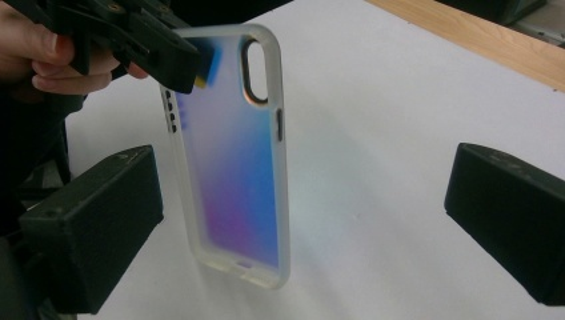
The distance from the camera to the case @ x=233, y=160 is 156 millimetres.
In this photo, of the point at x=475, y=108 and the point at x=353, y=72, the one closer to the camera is the point at x=475, y=108.
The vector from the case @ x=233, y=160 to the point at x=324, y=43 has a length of 331 millimetres.
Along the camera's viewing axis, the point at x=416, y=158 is 274 millimetres out.
